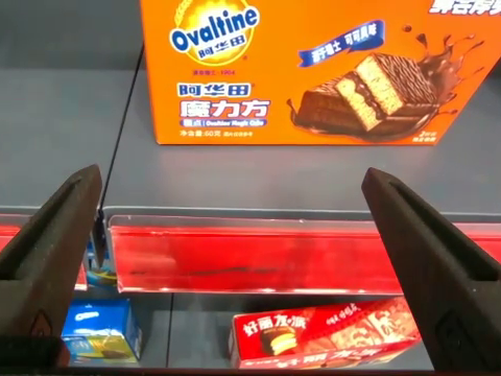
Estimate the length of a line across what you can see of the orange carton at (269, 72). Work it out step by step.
Physical size ≈ 18.0 cm
Opposite edges: (148, 72), (487, 72)
Size in the image = 487 − 148 = 339 px
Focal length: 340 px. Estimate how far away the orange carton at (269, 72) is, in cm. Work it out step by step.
Depth = focal length × physical size / size in the image = 340 × 18.0 / 339 = 18.1 cm
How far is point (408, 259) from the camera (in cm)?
9.7
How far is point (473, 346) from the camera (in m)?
0.072
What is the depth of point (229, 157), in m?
0.215
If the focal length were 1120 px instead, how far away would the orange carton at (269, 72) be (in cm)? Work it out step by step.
Depth = focal length × physical size / size in the image = 1120 × 18.0 / 339 = 59.5 cm
